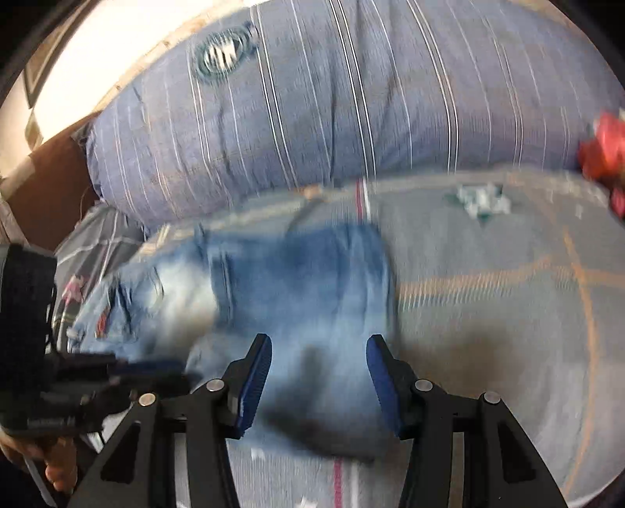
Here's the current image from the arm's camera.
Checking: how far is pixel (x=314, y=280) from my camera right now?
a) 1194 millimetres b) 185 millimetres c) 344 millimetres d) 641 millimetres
b)
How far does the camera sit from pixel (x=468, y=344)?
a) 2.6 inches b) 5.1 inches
b)
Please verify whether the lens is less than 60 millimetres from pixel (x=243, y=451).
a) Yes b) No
b)
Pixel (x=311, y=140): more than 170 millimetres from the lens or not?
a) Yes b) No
a)
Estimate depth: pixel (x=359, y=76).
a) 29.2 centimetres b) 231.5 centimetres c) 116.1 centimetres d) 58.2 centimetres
a)
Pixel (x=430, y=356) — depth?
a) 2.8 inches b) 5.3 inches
b)
